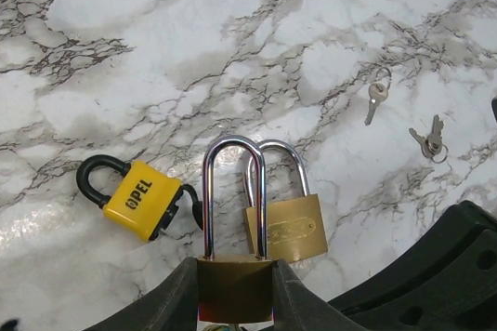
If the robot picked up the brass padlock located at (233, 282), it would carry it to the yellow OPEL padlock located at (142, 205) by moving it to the left in the frame.
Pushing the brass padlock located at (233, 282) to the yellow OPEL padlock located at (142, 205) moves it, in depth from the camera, farther
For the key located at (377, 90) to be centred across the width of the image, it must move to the left.
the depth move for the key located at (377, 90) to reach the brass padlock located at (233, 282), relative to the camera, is closer
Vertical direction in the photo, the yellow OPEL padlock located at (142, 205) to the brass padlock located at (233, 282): down.
